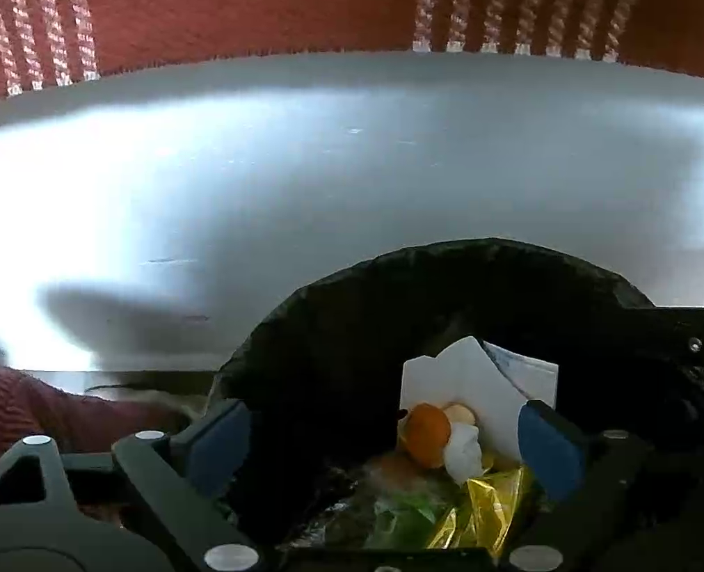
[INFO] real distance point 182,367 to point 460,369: 36.8 cm
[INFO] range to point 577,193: 34.9 cm
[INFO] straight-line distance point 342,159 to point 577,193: 17.2 cm
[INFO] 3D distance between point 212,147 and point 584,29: 21.9 cm
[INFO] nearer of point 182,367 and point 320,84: point 320,84
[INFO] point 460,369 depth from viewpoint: 35.5 cm
